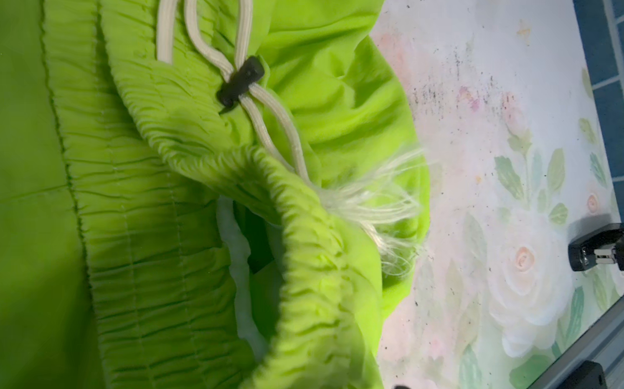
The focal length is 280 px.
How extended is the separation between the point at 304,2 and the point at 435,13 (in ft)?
0.581

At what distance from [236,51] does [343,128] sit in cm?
7.3

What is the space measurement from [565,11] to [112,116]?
1.677ft

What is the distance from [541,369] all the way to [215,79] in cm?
39.4

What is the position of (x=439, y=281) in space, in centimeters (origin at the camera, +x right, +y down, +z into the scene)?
(10.5, 7.1, 25.0)

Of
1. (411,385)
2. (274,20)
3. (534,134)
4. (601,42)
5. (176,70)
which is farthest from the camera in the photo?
(601,42)

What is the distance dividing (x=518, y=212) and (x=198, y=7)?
333mm

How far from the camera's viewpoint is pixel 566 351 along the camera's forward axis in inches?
13.11

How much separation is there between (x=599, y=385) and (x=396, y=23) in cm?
40.5

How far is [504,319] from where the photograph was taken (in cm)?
28.7

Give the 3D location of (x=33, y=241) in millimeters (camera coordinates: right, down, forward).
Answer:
(-82, 12, 71)

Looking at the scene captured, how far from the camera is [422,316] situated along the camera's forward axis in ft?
0.769

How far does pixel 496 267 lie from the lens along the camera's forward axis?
0.291m

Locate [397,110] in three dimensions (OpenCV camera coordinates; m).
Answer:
(0.051, -0.046, 0.192)

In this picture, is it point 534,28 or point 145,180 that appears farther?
point 534,28

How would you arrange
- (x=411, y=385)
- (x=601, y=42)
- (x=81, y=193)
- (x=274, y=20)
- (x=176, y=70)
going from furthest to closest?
(x=601, y=42) → (x=411, y=385) → (x=274, y=20) → (x=176, y=70) → (x=81, y=193)

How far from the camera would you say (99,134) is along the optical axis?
8.6 cm

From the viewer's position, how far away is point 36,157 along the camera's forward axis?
0.253 ft

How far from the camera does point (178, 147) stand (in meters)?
0.084

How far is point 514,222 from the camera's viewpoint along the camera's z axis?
31.4 cm

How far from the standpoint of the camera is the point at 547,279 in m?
0.331

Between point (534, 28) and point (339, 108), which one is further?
point (534, 28)

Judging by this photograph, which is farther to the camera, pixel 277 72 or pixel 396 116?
pixel 396 116
